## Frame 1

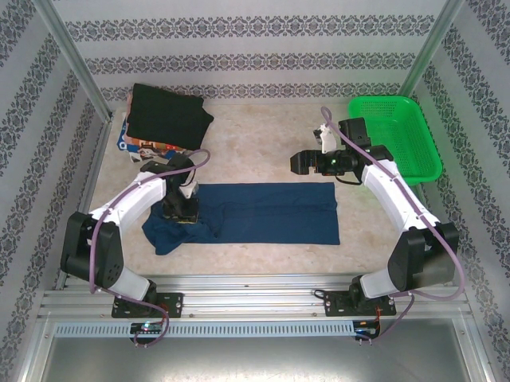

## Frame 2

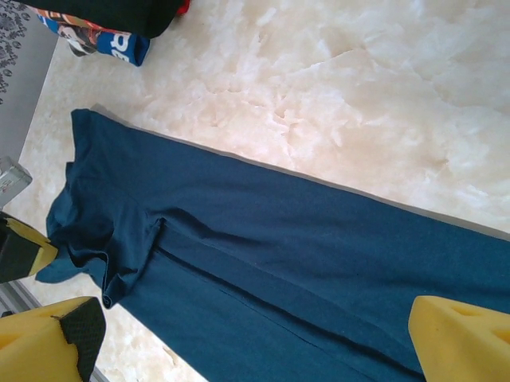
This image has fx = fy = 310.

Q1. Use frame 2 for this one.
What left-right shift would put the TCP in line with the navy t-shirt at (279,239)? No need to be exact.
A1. right by 23 mm

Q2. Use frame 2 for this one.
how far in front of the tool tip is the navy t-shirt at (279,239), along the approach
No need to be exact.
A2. about 180 mm

